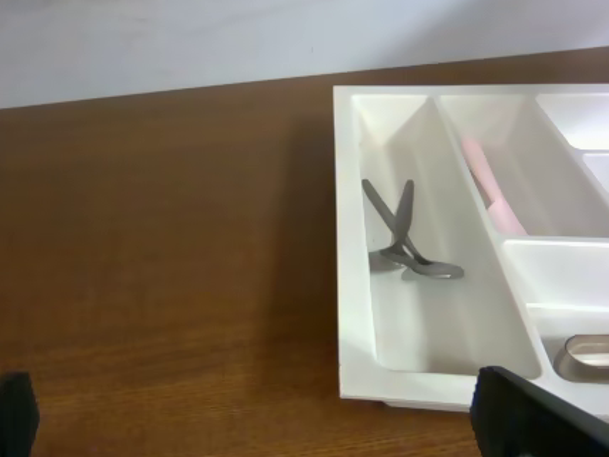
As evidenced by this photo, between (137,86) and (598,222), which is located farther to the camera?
(137,86)

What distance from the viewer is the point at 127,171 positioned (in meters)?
0.433

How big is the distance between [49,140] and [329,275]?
0.358 meters

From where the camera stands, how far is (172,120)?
0.513 metres

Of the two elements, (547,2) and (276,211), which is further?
(547,2)

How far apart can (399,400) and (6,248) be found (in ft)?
1.043

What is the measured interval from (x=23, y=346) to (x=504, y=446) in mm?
291

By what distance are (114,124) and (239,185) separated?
0.201 metres

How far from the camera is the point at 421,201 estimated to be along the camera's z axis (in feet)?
1.300

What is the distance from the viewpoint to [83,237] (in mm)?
359

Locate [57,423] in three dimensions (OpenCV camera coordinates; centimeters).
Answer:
(-13.7, 10.8, 24.2)

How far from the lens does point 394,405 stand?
237 mm

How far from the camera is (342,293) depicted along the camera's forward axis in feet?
0.875

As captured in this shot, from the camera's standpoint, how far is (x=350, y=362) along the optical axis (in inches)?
9.37

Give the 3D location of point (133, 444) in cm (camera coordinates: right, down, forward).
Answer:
(-9.1, 11.4, 23.5)

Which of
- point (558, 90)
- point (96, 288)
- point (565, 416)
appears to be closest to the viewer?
point (565, 416)

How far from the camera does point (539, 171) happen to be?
39.5cm

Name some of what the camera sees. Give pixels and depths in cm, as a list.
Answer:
- tray (427,322): 30.5 cm
